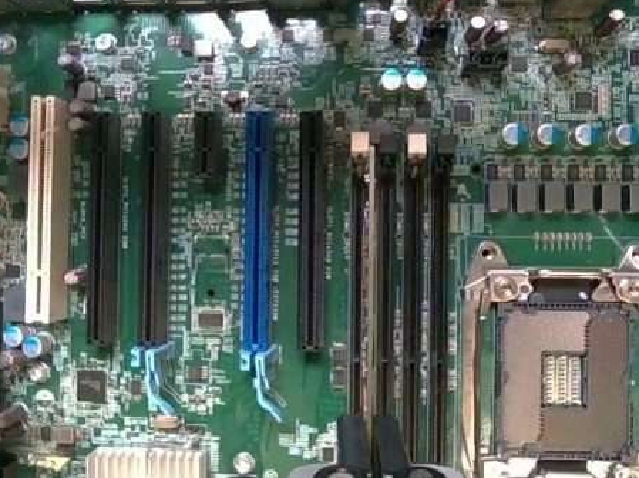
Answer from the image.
Put a dot at the midpoint of the ram and the processor socket: is the ram to the dot's right or left?
(A) left
(B) right
-> (A)
Ranked by vertical place in the image, with rank 1 nearest the top edge, which of the ram or the processor socket has the higher-numbered rank?
(A) the ram
(B) the processor socket
-> (B)
Pick the item nearer the photo's left edge: the processor socket or the ram?
(A) the processor socket
(B) the ram
-> (B)
If each object's y is its pixel distance from the top edge of the image, which is nearer zero, the ram or the processor socket?
(A) the ram
(B) the processor socket
-> (A)
